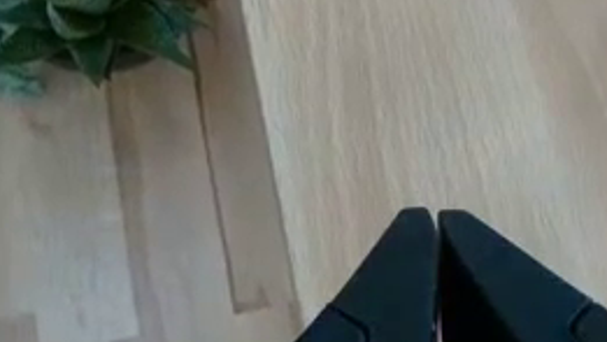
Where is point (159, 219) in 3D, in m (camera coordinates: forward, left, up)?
(0.374, 0.068, -0.023)

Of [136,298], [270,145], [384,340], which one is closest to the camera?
[384,340]

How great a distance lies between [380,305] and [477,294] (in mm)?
12

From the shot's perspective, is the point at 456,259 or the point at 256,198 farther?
the point at 256,198

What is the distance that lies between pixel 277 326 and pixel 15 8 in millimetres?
181

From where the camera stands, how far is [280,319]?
366mm

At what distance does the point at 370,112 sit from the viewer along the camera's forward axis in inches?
9.24

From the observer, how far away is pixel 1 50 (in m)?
0.31

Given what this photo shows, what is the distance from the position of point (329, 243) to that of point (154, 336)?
166mm

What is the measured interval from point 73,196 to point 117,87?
58 mm

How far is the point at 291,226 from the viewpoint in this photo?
0.740 ft

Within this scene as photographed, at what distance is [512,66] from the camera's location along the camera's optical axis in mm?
240

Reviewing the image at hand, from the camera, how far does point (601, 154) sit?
0.23 meters

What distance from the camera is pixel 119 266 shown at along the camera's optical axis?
0.37 m

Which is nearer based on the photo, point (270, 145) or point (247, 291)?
point (270, 145)

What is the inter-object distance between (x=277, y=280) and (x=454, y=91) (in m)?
0.17

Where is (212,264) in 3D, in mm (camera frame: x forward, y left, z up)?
(370, 42, -44)

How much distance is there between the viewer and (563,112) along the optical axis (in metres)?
0.24

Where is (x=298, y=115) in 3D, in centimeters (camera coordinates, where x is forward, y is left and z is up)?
(23.4, 0.1, 1.7)

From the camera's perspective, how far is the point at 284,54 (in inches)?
9.38

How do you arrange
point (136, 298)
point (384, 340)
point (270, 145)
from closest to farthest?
point (384, 340)
point (270, 145)
point (136, 298)
